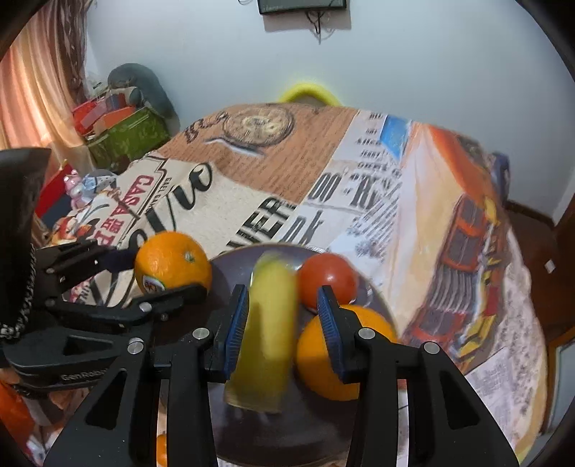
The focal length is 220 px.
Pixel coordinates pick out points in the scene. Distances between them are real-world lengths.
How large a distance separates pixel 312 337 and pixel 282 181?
8.69 inches

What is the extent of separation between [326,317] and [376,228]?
15.7 cm

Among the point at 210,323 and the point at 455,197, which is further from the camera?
the point at 455,197

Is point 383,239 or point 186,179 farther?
point 186,179

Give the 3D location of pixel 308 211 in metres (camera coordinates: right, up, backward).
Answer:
(0.032, 0.031, -0.259)

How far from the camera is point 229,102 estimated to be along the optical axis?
1087 mm

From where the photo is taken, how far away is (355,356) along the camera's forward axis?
0.07 meters

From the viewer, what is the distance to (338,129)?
35.0 centimetres

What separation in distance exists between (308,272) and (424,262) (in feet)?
0.40

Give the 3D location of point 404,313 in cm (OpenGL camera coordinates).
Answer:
(10.5, -6.4, -15.9)

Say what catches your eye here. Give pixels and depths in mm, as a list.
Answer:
- plate (222, 265): 199 mm

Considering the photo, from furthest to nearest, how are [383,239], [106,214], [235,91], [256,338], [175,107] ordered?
[175,107] → [235,91] → [106,214] → [383,239] → [256,338]

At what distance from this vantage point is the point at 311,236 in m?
0.23

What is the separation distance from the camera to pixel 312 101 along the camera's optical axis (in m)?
0.96

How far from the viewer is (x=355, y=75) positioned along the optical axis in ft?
2.63

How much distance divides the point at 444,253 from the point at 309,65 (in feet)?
3.50

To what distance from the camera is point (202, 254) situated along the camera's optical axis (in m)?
0.16

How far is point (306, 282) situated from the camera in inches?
6.44
